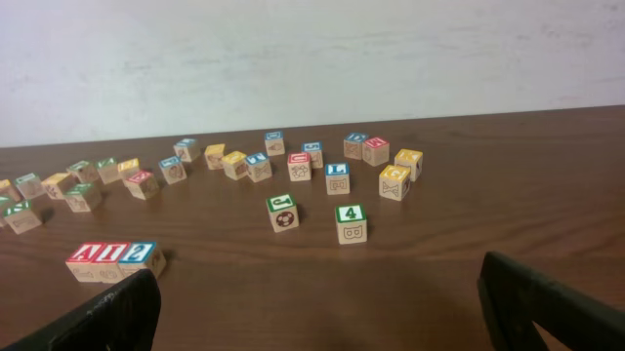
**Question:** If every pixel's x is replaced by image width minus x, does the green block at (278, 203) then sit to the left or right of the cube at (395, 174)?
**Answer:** right

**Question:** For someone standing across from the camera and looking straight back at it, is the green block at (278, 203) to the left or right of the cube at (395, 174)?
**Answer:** right

